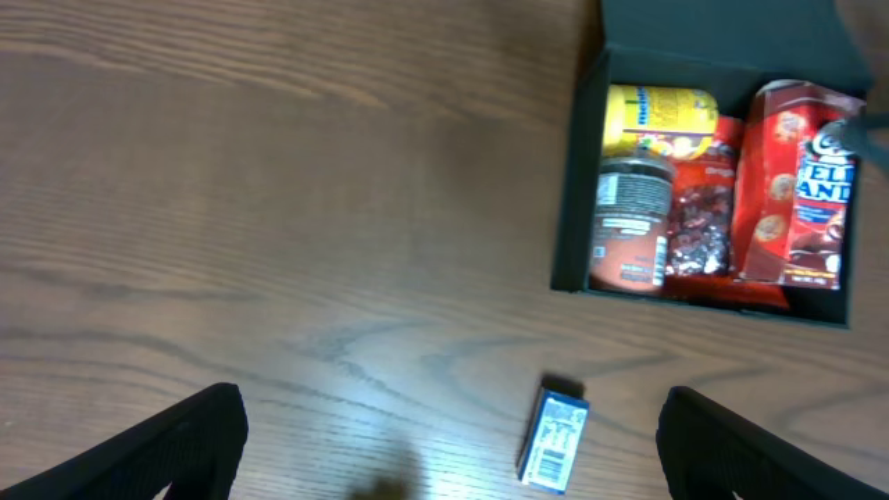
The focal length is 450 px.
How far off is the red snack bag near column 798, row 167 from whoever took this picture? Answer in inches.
12.3 inches

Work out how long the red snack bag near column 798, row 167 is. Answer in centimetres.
14.2 centimetres

